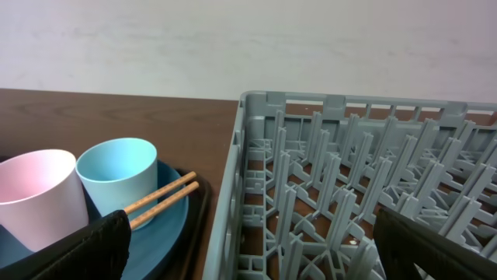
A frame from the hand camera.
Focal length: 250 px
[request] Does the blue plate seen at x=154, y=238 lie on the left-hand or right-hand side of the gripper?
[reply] Left.
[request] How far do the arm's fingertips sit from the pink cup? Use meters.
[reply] Approximately 0.216 m.
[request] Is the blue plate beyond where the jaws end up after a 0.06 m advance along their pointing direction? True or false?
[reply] True.
